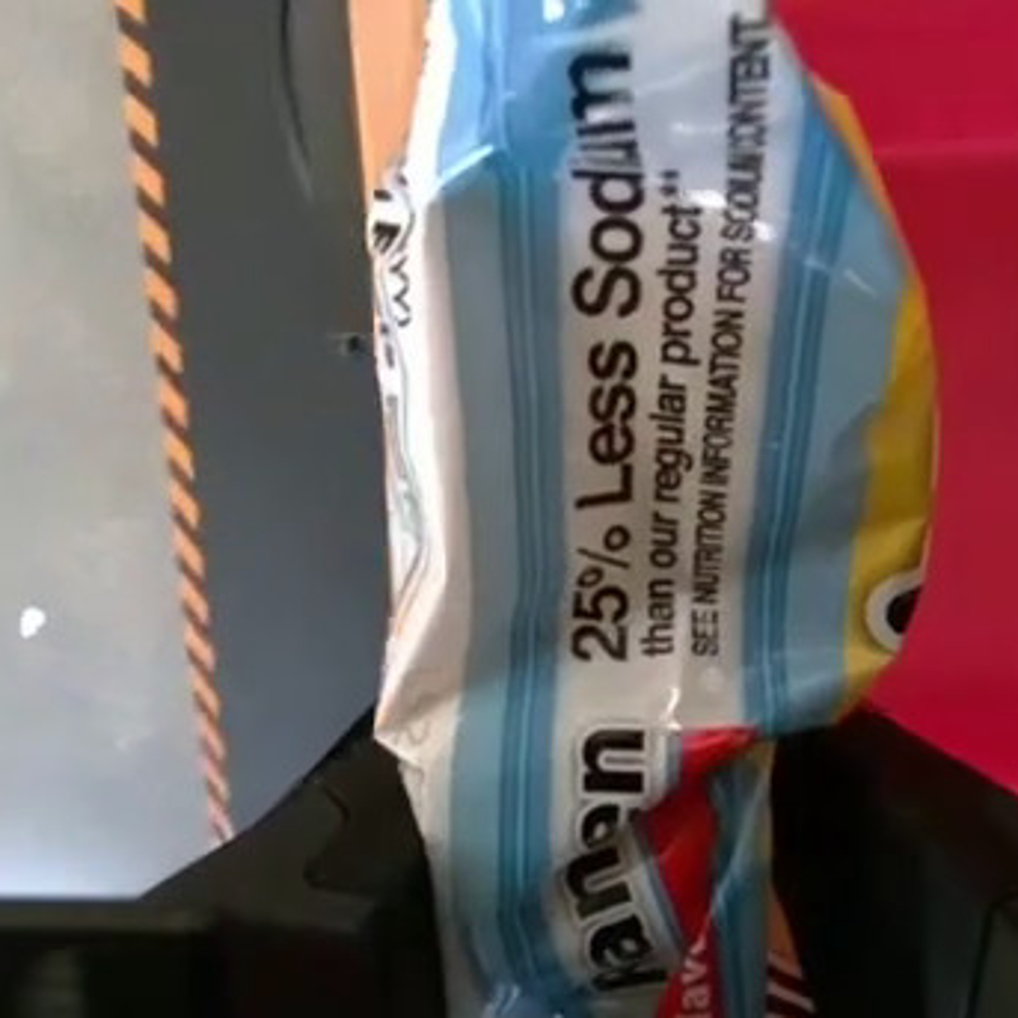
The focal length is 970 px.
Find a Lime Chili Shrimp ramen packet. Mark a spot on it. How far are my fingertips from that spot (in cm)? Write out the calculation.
Where the fingertips would meet: at (636, 710), depth ≈ 11.0 cm
Lime Chili Shrimp ramen packet: at (654, 369), depth ≈ 6.0 cm
Ahead = object depth - fingertip depth = 6.0 - 11.0 = -5.0 cm
Right of the fingertips ≈ -0.3 cm
Down from the fingertips ≈ -3.0 cm
Distance = √(ahead² + right² + down²) = √((-5.0)² + (-0.3)² + (-3.0)²) = 5.8 cm
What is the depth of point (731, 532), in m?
0.064
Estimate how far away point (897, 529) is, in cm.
6.6
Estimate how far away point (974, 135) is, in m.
0.139
